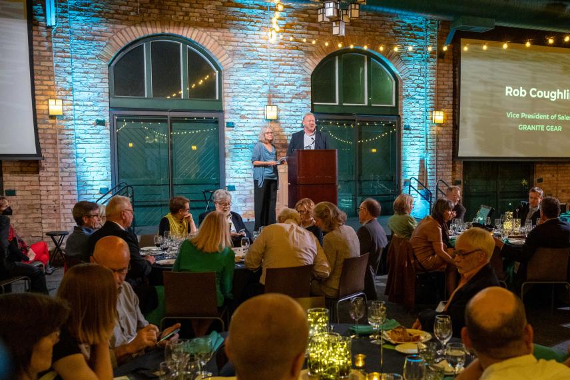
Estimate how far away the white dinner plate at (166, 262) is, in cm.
559.4
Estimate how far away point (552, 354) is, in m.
2.664
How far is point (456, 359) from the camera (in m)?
2.582
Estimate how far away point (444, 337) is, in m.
2.793
